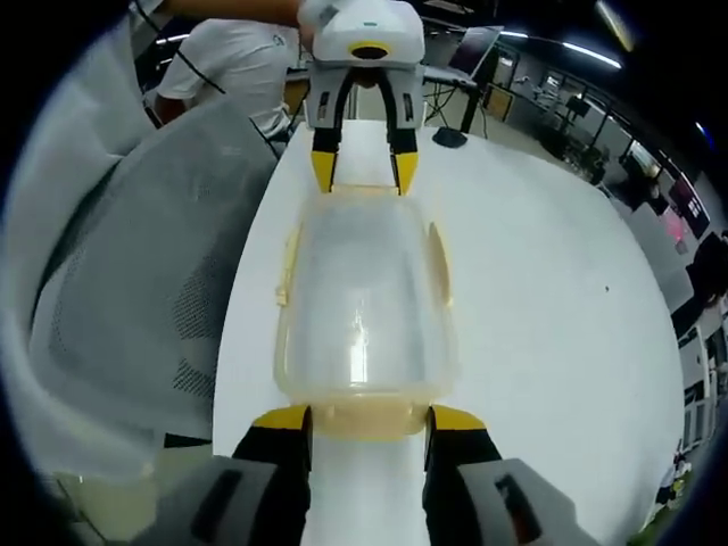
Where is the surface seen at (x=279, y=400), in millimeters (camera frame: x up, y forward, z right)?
(-92, 175, -71)

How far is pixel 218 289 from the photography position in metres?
0.24

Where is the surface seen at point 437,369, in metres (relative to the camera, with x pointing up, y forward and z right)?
(-0.070, 0.197, 0.064)

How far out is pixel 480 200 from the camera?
33.7cm

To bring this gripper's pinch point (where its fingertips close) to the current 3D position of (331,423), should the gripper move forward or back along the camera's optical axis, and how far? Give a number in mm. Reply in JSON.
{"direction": "back", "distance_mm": 18}

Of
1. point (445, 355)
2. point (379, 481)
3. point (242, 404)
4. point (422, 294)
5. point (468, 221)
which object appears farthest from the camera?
point (468, 221)

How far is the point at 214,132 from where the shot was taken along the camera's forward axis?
0.774ft

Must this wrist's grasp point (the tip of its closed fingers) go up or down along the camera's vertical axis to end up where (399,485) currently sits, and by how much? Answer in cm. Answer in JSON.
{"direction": "down", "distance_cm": 10.2}

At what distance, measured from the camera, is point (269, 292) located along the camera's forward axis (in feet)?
0.74

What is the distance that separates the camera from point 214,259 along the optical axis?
0.24 metres

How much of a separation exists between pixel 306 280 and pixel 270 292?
1.55 inches

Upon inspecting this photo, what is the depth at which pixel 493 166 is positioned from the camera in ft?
1.37

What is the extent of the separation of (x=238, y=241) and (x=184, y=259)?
0.09m

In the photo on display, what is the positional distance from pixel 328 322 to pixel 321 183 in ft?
0.42

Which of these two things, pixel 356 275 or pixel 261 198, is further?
pixel 261 198

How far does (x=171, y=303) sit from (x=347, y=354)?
175 mm

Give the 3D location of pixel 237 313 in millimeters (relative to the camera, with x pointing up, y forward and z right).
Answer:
(-23, 212, -126)

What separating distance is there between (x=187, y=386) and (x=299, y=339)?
12.0cm

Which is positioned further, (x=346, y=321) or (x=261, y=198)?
(x=261, y=198)

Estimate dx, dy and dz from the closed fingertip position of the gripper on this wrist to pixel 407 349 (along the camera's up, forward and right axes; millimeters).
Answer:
(3, 76, 26)

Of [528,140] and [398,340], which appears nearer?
[398,340]

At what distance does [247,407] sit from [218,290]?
0.14m

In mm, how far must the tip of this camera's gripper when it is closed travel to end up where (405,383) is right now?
62

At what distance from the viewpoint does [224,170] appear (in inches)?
10.40

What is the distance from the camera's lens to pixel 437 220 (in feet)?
0.98

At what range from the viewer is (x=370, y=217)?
28.6 cm

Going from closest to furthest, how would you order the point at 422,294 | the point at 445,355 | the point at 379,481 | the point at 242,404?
1. the point at 379,481
2. the point at 242,404
3. the point at 445,355
4. the point at 422,294
